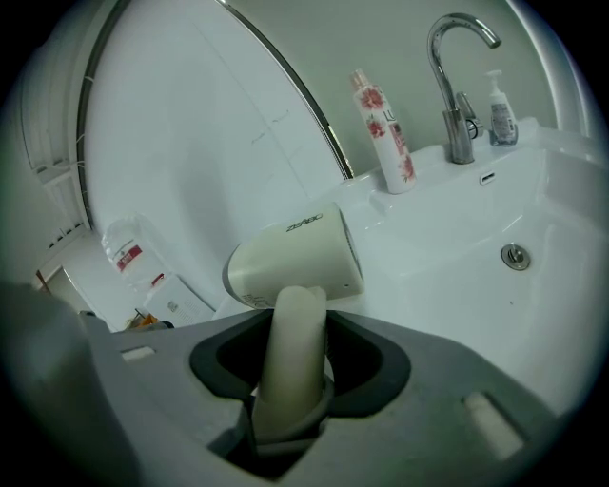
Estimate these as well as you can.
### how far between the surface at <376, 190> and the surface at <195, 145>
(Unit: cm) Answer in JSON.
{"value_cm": 49.6}

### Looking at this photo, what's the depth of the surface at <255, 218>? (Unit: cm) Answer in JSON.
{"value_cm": 40.5}

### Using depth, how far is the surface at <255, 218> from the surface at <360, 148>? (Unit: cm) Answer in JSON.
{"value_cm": 36.9}

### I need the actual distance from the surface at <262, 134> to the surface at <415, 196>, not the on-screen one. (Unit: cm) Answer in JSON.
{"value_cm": 33.5}

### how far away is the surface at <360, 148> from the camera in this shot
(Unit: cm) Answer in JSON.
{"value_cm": 35.8}

